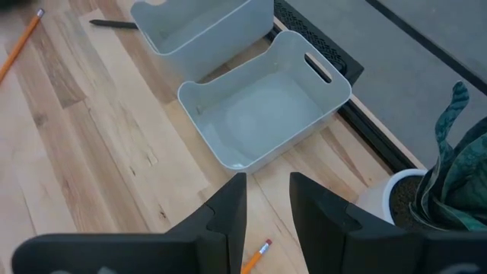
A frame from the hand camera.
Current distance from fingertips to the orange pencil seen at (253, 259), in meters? 0.236 m away.
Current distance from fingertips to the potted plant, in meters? 0.190 m away.
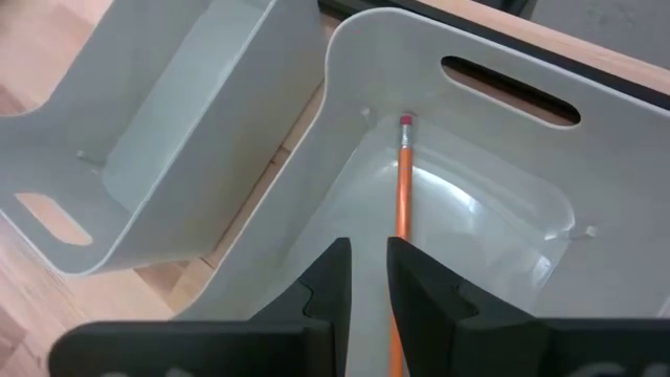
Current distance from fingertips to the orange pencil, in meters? 0.087 m away.
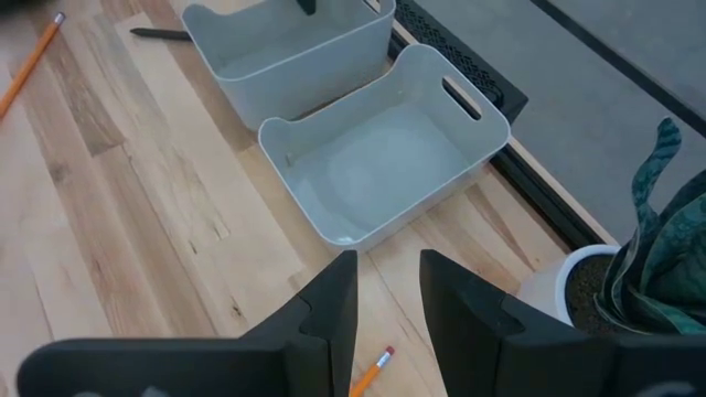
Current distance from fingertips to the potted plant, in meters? 0.193 m away.
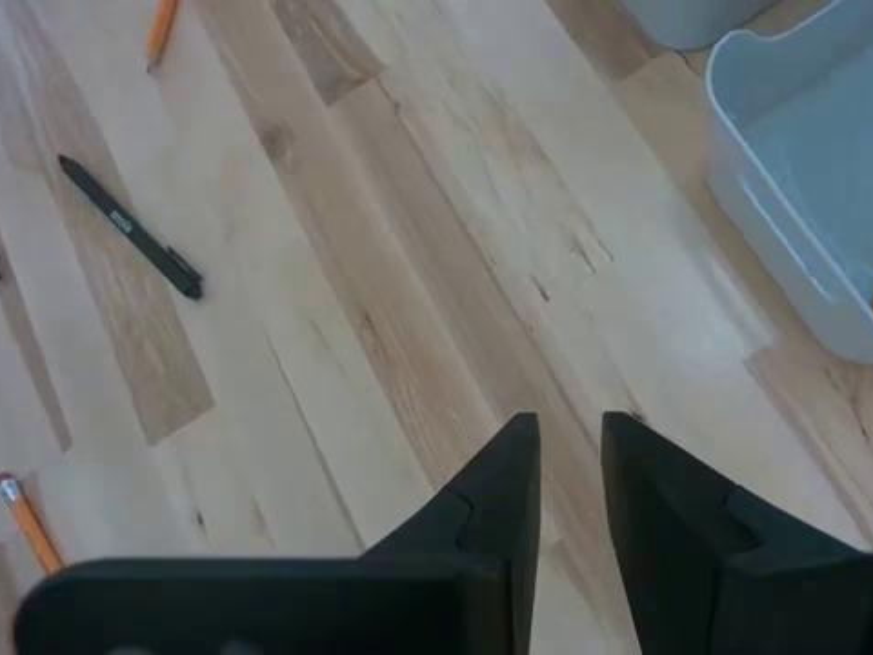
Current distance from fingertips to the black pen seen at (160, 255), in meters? 0.313 m away.
